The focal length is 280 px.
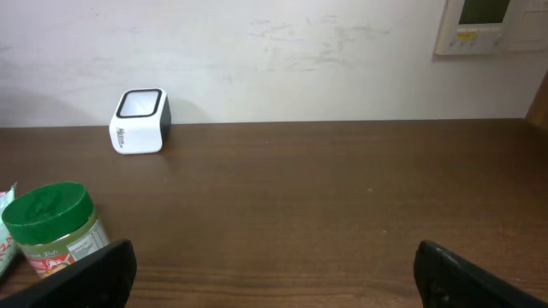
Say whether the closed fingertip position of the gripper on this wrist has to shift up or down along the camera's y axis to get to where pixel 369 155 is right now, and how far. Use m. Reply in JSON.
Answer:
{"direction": "up", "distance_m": 0.031}

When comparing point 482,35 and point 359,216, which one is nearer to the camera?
point 359,216

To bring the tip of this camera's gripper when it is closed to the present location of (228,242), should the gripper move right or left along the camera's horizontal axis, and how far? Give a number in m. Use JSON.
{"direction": "left", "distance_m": 0.050}

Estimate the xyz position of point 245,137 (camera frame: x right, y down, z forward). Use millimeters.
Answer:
(-53, -32, 565)

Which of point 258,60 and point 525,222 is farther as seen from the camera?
point 258,60

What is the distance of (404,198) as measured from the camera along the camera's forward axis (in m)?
0.38

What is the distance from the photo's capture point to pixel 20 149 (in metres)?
0.55

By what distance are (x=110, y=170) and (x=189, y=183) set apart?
0.15 m

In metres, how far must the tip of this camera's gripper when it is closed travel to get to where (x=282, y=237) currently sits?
0.24

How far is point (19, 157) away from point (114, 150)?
0.17 m

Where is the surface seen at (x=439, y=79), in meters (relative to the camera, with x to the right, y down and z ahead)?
(0.351, -0.155, 0.576)

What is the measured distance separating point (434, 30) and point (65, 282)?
0.65m

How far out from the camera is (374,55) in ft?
1.82

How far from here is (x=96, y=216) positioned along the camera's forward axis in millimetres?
282

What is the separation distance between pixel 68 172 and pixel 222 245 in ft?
1.09

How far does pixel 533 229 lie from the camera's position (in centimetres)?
32.9

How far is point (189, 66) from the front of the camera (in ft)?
1.88

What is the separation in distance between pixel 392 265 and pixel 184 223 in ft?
0.81

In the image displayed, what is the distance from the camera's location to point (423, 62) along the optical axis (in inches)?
22.00

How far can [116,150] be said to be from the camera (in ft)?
1.74

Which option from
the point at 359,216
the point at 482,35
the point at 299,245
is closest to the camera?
the point at 299,245

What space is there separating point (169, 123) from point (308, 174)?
34.1 cm

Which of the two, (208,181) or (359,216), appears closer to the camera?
(359,216)

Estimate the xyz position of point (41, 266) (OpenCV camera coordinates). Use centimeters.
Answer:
(-21.3, 10.5, 25.4)

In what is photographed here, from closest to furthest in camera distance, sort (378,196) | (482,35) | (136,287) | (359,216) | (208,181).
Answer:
(136,287) → (359,216) → (378,196) → (208,181) → (482,35)

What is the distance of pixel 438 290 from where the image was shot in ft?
0.26

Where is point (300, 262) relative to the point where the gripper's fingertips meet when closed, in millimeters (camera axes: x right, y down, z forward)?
(31, 81, 200)
